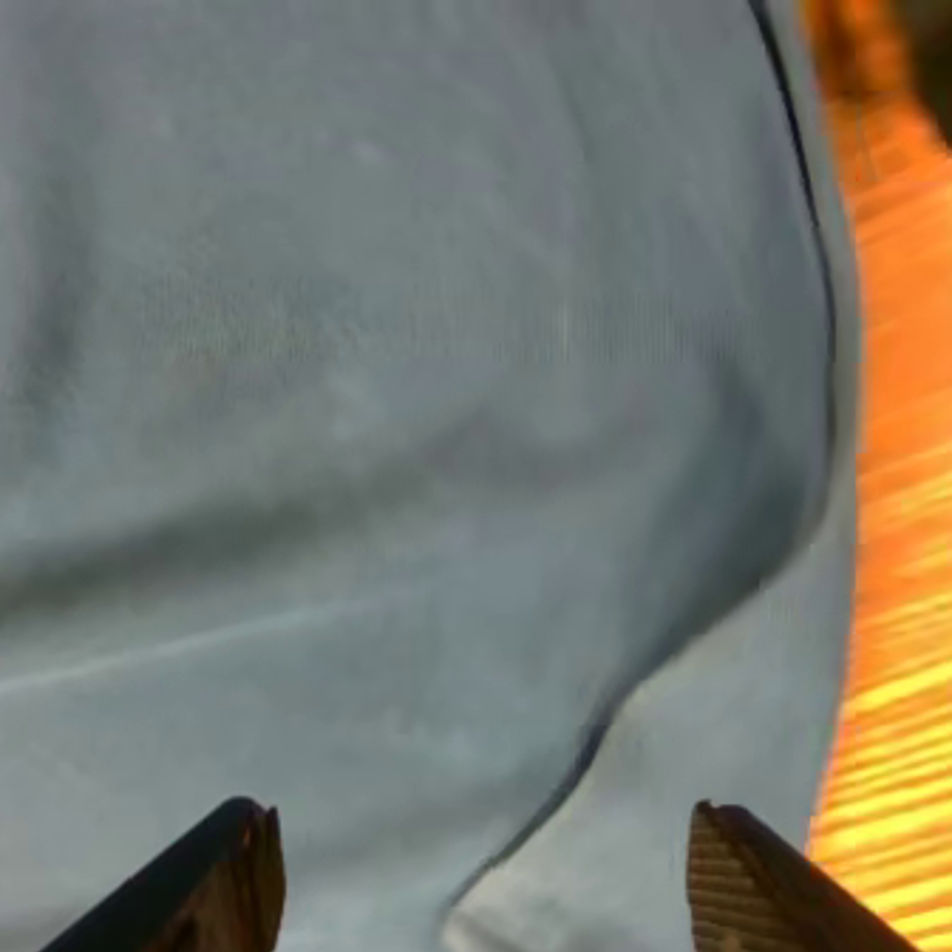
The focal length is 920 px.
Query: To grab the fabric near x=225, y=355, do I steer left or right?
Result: left
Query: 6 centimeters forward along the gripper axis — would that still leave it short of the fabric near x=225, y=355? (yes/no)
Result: yes
